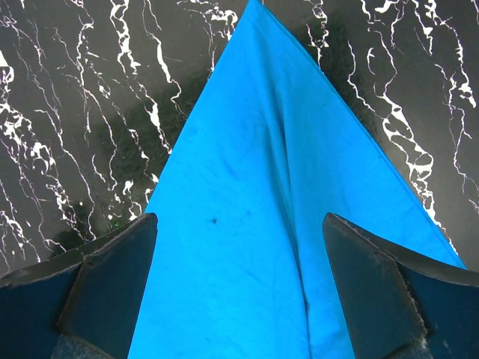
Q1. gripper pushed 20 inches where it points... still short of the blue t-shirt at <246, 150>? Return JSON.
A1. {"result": false}

